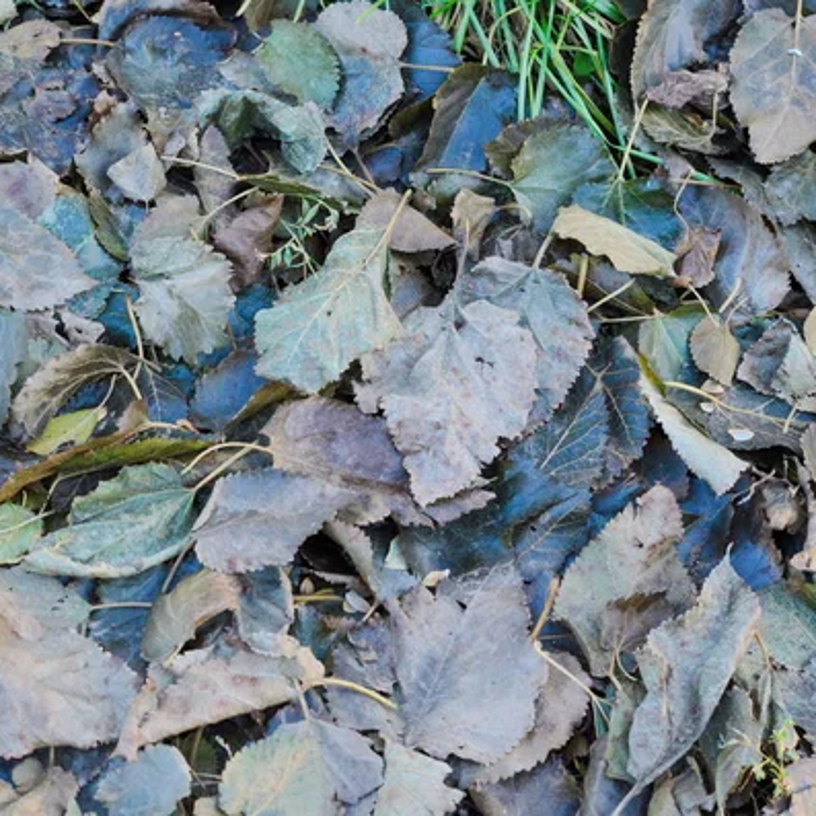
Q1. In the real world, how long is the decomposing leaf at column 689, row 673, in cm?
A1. 8.1 centimetres

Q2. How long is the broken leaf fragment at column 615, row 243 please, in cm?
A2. 4.7 centimetres

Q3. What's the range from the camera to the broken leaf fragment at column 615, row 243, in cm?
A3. 73.2 centimetres

